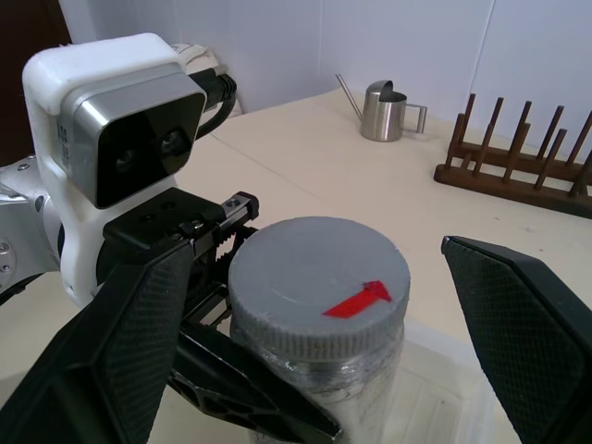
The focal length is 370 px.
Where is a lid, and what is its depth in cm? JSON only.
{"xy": [319, 284], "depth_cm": 9.7}
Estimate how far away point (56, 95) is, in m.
0.099
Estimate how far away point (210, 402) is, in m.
0.106
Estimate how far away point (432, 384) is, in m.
0.258
